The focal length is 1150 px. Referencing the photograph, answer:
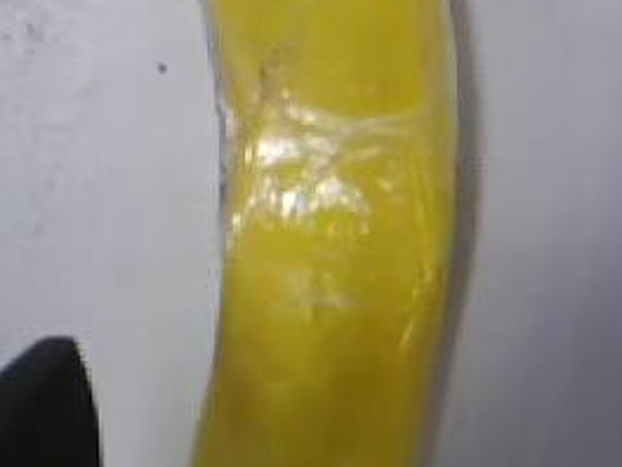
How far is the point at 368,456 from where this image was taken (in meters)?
0.154

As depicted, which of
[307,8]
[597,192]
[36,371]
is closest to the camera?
[36,371]

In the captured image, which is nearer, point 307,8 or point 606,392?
point 307,8

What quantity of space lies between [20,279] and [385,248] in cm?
6.3

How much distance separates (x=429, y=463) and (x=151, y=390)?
0.147 ft

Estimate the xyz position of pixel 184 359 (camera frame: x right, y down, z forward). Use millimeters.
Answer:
(-19, 19, 183)

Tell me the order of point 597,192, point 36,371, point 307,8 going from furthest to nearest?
point 597,192 → point 307,8 → point 36,371

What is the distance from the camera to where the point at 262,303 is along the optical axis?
152 mm

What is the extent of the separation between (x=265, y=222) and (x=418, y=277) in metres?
0.021

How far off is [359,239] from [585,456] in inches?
2.42

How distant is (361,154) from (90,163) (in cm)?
5.1

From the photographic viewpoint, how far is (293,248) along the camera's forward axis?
0.491 feet

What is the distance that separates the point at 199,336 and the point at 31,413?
8.0cm

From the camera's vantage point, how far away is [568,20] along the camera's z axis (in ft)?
0.569

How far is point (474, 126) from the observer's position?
176 mm

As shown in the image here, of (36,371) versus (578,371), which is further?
(578,371)

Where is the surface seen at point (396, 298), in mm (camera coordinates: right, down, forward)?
(11, 8, 150)

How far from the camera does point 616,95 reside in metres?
0.175

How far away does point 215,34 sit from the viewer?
0.500 ft

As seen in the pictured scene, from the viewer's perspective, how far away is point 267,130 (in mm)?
148

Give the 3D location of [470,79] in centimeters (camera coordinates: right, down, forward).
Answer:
(2.4, -2.4, 17.5)

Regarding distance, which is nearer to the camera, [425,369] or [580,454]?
[425,369]

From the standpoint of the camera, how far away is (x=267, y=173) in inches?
5.89
